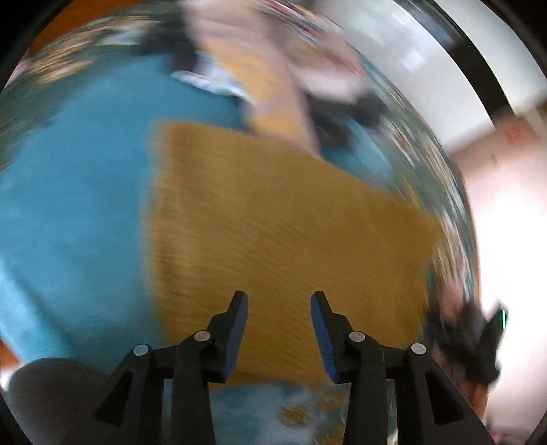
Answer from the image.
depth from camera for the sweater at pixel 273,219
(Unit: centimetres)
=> 21.9 centimetres.
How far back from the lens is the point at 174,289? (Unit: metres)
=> 0.168 metres.
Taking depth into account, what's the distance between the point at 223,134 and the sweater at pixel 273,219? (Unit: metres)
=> 0.117 metres.
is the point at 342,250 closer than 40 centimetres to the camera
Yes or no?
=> Yes.
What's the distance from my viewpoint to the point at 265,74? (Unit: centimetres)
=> 23.4 centimetres.
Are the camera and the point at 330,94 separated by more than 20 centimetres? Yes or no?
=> Yes.
